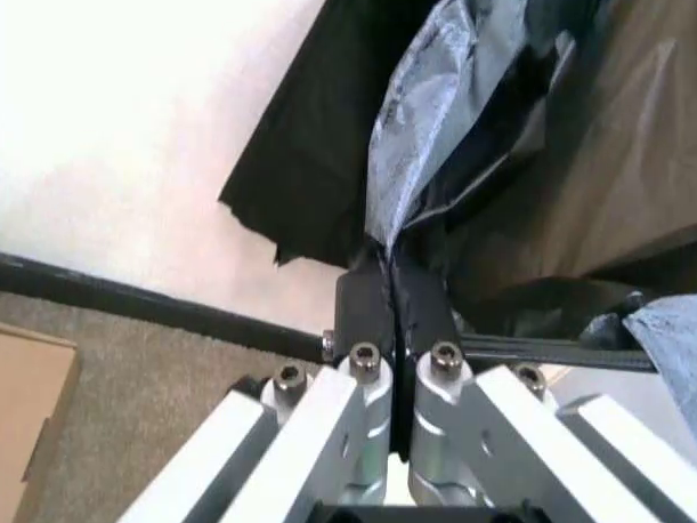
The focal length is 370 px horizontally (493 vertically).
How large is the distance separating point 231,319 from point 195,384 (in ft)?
0.28

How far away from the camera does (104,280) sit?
0.50 metres

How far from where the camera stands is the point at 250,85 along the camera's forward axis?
37.0cm

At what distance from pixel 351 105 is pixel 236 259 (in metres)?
0.26

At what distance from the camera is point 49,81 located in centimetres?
34.7

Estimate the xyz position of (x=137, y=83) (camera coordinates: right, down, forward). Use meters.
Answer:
(-0.204, -0.129, 0.357)

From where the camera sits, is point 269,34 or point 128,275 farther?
point 128,275

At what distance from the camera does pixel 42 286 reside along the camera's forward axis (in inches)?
18.97

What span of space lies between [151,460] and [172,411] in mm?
53

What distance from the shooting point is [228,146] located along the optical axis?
1.333ft

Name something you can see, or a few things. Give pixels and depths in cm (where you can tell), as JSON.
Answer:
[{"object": "pale wall", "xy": [123, 121], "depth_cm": 37.7}, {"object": "carpet", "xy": [169, 385], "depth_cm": 52.3}, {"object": "black garbage bag", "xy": [426, 157]}]

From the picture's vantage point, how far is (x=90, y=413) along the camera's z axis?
461mm

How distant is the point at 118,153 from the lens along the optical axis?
39.6cm

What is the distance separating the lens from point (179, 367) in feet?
1.77

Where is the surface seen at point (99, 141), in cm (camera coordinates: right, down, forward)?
(-26.0, -9.4, 38.5)

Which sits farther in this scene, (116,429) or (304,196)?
(116,429)

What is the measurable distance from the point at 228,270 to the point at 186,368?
0.442 feet
